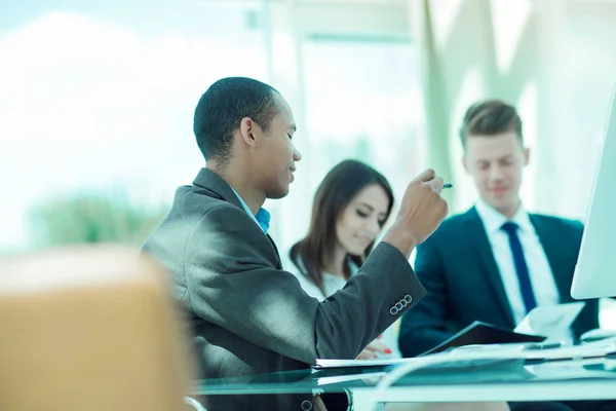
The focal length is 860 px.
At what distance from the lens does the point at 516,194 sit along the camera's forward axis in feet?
9.11

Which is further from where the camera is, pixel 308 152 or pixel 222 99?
pixel 308 152

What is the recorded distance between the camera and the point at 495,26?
17.4 ft

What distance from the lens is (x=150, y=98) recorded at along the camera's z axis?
494 centimetres

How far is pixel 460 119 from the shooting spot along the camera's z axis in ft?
16.9

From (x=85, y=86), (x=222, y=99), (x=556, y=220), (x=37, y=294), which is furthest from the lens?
(x=85, y=86)

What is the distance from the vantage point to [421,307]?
2506mm

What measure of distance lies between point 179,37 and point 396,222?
3.67m

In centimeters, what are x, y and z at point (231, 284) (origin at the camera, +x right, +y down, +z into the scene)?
(-13, 14, 149)

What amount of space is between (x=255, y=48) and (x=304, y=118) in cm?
51

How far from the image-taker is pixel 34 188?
4723 millimetres

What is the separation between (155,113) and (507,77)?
2134mm

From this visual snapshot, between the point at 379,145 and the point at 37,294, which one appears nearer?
the point at 37,294

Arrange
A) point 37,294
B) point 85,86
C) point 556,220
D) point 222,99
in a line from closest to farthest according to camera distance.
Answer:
1. point 37,294
2. point 222,99
3. point 556,220
4. point 85,86

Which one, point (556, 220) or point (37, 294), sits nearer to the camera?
point (37, 294)

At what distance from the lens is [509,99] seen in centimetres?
524

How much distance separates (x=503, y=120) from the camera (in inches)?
112

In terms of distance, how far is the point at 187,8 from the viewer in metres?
5.05

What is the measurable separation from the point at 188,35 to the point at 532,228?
114 inches

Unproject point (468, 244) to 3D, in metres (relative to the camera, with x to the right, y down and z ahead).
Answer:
(0.49, 0.12, 2.60)

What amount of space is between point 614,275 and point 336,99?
12.8 ft

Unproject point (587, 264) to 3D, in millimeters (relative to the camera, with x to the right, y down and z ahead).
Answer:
(468, 99, 1438)

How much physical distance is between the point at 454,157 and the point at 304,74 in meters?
1.03
